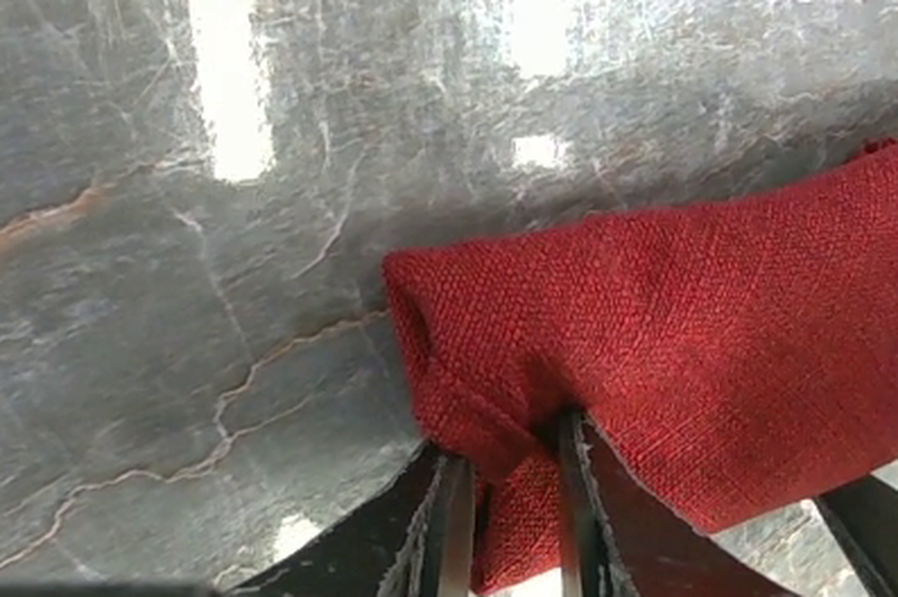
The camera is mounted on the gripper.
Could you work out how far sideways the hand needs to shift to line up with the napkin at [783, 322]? 4.8cm to the right.
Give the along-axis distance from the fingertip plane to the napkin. About 2.0cm.
